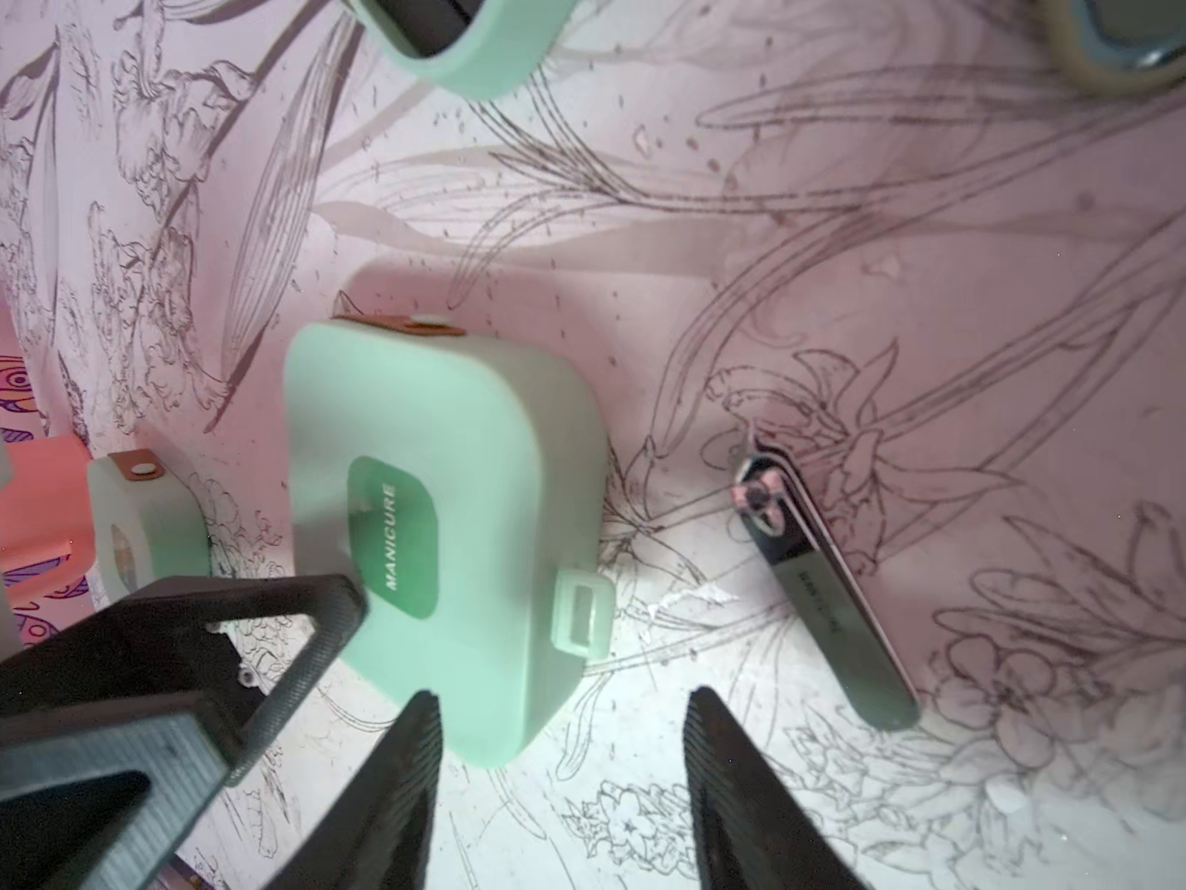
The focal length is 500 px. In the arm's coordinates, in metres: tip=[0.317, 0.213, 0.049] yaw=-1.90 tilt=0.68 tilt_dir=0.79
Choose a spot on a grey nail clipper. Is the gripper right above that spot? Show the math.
Grey nail clipper: at (778, 511)
Spot straight below the gripper: (659, 624)
Offset right in the image ≈ 0.029 m
Offset up in the image ≈ 0.037 m
Image right, in the arm's axes = (cos(yaw), sin(yaw)) = (cos(-1.90), sin(-1.90)) = (-0.323, -0.946)
Image up, in the arm's axes = (-sin(yaw), cos(yaw)) = (0.946, -0.323)
Move = offset right · image right + offset up · image up = 0.029 · (-0.323, -0.946) + 0.037 · (0.946, -0.323) = (0.026, -0.039) m
New position = tip + move = (0.317, 0.213) + (0.026, -0.039) = (0.343, 0.174) m
Distance to move = √(0.026² + (-0.039)²) = 0.047 m
Lined up (within 0.02 m)? 0.047 ≥ 0.02, so no
